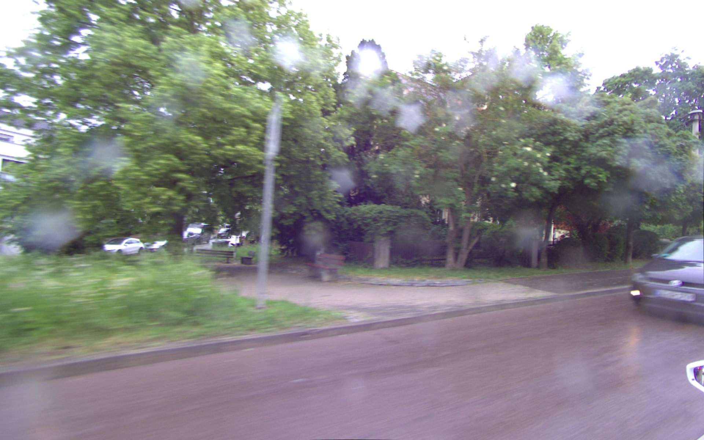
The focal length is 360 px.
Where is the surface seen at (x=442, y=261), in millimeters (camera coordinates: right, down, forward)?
(3443, 1446, 14109)

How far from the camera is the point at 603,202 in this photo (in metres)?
13.3

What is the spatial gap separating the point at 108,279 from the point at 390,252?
9226 mm

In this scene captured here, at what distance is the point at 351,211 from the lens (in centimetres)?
1550

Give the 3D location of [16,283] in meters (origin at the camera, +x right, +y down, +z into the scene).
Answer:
(-3.95, 0.68, 4.22)

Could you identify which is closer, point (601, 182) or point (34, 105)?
point (601, 182)

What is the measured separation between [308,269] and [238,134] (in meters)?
4.63

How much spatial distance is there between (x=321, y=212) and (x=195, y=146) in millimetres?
7309

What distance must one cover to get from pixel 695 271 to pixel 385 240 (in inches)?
318

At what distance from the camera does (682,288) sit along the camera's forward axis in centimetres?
651

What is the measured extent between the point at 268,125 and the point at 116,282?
311 centimetres

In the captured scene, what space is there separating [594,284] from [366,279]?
5.71 m

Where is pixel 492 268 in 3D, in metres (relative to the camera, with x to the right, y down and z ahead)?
(4.64, 1.49, 12.12)

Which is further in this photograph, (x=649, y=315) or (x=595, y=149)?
(x=595, y=149)

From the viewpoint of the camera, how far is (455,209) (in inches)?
398

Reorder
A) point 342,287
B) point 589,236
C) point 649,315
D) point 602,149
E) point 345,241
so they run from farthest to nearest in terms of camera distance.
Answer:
1. point 589,236
2. point 345,241
3. point 602,149
4. point 342,287
5. point 649,315

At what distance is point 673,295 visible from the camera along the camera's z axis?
659 cm

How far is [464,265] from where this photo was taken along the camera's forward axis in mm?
12474

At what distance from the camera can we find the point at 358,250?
47.6ft

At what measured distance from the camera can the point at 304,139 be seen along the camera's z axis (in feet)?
49.1

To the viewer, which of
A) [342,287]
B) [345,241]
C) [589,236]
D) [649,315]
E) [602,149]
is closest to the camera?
[649,315]

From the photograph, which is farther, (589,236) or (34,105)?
(589,236)

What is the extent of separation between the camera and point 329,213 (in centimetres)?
1417
